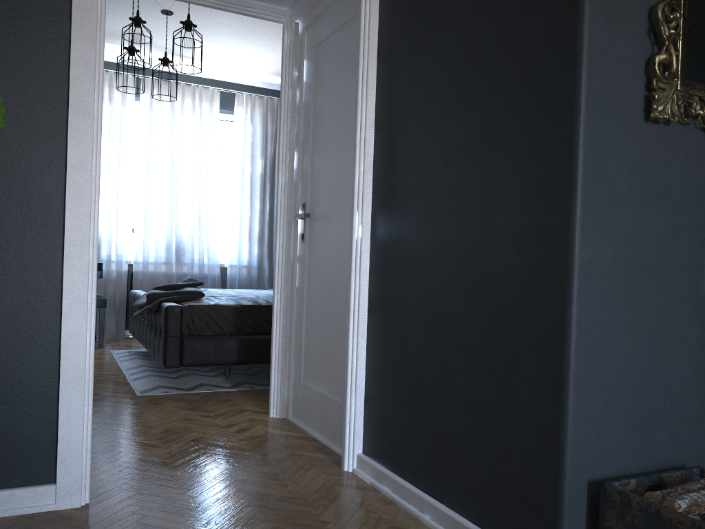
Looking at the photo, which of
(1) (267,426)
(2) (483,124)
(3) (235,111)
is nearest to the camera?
(2) (483,124)

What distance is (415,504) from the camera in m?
2.10

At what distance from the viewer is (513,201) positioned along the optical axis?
173 centimetres

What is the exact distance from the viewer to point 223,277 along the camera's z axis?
23.3 ft

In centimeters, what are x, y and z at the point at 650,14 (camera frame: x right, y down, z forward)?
(79, -69, 162)

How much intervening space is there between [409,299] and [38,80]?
57.2 inches

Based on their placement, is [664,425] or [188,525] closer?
[664,425]

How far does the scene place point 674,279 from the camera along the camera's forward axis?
1.69 metres

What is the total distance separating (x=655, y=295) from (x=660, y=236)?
0.16 metres

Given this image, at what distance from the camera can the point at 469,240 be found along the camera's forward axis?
1.91 meters

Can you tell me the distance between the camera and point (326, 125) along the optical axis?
3.03m

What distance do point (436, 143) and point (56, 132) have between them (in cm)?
127

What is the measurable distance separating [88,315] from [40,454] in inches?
18.9

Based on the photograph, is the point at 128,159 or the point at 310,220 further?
the point at 128,159

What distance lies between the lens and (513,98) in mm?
1747

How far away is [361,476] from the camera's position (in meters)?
2.44

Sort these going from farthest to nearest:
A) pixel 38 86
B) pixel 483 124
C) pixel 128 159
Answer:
pixel 128 159
pixel 38 86
pixel 483 124

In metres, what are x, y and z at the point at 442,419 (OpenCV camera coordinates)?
(0.30, 0.48, 2.01)

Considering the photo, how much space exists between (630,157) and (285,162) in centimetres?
209

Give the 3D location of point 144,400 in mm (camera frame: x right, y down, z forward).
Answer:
(-1248, 756, 3658)

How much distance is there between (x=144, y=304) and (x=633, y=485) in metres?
3.50

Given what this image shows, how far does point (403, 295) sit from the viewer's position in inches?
89.1

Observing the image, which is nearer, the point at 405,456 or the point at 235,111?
the point at 405,456
